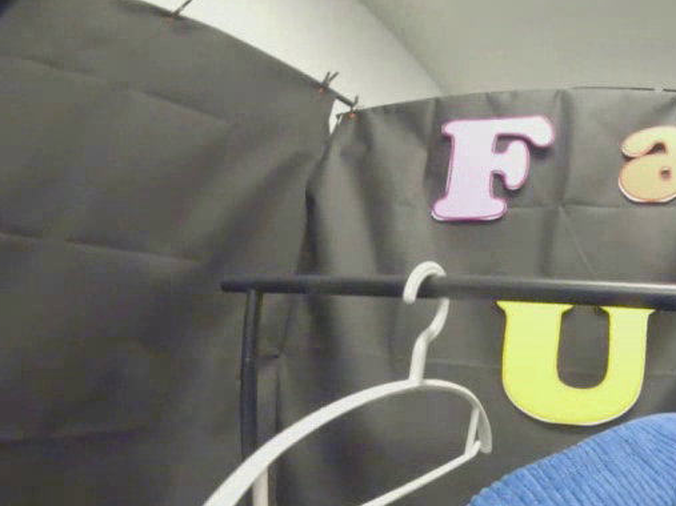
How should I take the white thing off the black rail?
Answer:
Lift its hook up and off the rail.
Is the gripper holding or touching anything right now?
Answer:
No gripper fingers are visible in the photo, so I can't tell whether it is holding or touching anything.
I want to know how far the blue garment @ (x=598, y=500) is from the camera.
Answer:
About 78 millimetres
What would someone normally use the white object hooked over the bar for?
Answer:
It is normally used for hanging up clothes.
